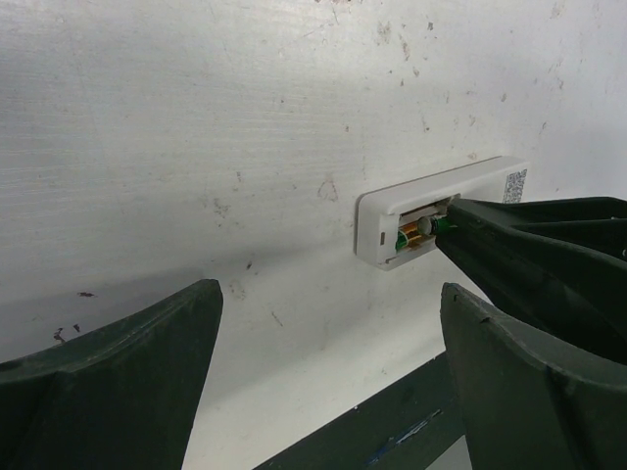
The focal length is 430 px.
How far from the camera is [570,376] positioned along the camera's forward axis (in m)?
0.06

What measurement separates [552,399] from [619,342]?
114 millimetres

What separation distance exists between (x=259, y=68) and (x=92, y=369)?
11.4 cm

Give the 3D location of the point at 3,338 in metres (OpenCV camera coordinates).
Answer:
(-0.089, 0.030, 0.128)

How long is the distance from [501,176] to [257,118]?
166mm

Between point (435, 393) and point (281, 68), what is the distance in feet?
0.95

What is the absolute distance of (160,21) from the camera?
0.13m

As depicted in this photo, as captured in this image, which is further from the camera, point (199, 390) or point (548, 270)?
point (548, 270)

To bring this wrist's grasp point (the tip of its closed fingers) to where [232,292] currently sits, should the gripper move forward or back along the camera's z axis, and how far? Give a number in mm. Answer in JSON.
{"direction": "forward", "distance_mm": 27}

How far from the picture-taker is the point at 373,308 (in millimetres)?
246

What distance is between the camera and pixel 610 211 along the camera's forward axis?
18.3 cm

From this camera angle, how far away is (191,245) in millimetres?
157

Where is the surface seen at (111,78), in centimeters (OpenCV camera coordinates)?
(-5.7, -4.4, 12.4)

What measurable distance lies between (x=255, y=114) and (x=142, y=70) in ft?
0.13

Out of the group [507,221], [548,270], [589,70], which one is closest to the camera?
[548,270]

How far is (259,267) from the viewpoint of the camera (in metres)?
0.18

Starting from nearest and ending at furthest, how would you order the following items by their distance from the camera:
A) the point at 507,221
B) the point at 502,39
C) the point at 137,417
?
the point at 137,417 → the point at 507,221 → the point at 502,39

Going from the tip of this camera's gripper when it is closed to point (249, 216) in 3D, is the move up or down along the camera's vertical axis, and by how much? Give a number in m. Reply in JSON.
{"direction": "up", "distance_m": 0.026}

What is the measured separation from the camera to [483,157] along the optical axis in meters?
0.27

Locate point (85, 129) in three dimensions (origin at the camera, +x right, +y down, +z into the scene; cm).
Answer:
(-6.4, -3.0, 12.4)

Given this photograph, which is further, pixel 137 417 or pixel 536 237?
pixel 536 237

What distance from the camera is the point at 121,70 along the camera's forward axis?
12.5cm

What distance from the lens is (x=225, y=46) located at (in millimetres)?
142

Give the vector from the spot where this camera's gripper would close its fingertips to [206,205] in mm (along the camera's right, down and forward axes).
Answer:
(-44, -29, 7)

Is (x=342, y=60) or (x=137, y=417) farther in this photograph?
(x=342, y=60)

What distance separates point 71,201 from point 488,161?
23.6 centimetres

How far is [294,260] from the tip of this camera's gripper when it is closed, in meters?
0.05
